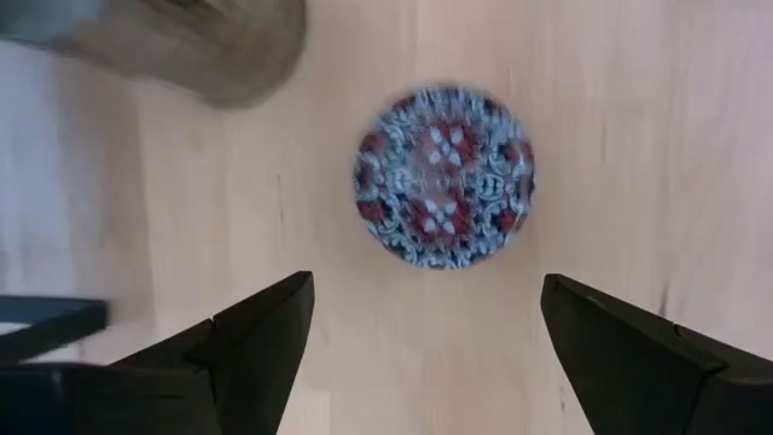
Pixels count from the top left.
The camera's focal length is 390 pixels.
how much further forward from the jaw tips to the small patterned holder at pixel 443,177
[A] 20.9 cm
[B] 11.1 cm
[C] 3.1 cm
[D] 5.9 cm
Answer: C
left/right + up/down from the tool axis to the small patterned holder at pixel 443,177
[A] 0.8 cm to the right; 2.5 cm down
[B] 0.8 cm to the right; 2.5 cm up
Answer: B
